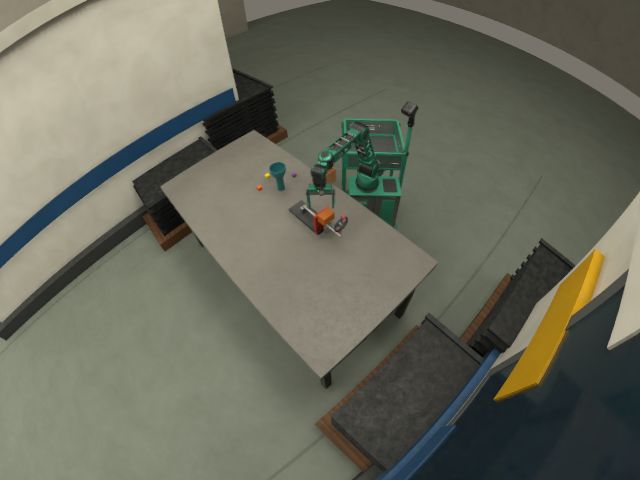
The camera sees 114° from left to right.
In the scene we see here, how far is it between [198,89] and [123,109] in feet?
2.686

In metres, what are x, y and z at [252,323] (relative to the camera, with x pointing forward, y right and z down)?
(2.624, -0.574, 0.710)

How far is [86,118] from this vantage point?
222.8 centimetres

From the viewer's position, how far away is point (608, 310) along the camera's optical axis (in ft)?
1.986

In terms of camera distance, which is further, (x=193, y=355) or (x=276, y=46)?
(x=276, y=46)

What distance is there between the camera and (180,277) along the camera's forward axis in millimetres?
2915

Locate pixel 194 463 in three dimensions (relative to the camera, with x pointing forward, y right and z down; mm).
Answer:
(1923, -968, 1723)

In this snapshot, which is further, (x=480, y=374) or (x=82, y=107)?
(x=82, y=107)

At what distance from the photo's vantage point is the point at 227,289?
2823 mm

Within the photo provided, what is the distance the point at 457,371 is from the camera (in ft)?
5.849

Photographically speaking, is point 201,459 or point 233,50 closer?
point 201,459

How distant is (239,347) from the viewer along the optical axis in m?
2.500

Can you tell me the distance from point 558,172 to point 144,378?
18.000 ft

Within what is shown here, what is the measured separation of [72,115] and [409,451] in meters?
3.596

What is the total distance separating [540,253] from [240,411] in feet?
8.428

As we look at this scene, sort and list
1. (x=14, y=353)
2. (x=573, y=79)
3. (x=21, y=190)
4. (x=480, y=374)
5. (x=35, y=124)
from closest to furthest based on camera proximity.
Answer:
(x=480, y=374) < (x=35, y=124) < (x=21, y=190) < (x=14, y=353) < (x=573, y=79)

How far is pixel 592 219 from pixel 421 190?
7.946ft

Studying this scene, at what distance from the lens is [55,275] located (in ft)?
9.063

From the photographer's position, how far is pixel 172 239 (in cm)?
308.4

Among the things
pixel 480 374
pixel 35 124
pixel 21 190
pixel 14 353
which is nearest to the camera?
pixel 480 374

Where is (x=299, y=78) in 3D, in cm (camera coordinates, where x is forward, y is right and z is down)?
(514.5, -36.0, -283.8)

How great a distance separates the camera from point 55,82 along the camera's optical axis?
1807 mm

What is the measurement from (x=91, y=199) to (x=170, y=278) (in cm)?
121.7
